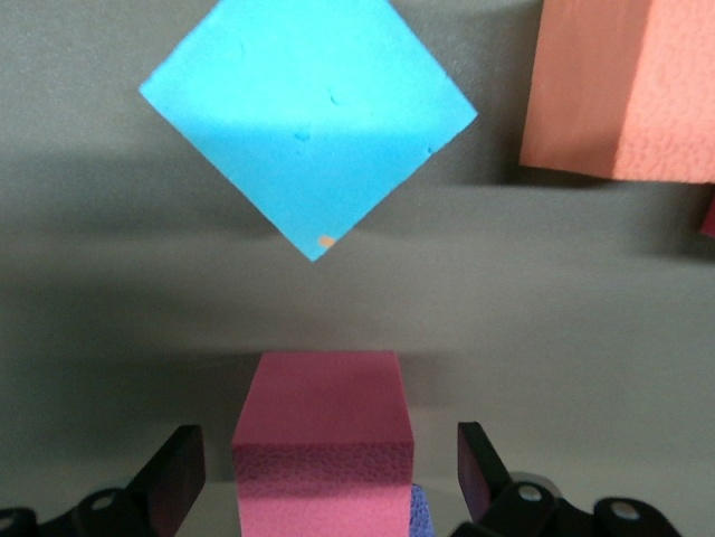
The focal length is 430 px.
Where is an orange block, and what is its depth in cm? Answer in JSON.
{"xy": [621, 101], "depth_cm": 10.9}
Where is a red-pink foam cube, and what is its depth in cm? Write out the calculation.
Location: (324, 444)
Endpoints: (232, 444), (412, 444)
Size in pixels = 412 - 232 = 180 px
Real size ≈ 5.7 cm
Distance from the camera = focal length × real size / size in pixels = 430 × 5.7 / 180 = 13.6 cm
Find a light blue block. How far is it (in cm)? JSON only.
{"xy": [314, 101], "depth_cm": 10.5}
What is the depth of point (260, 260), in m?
0.178
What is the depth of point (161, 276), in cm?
17.9
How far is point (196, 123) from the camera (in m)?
0.106
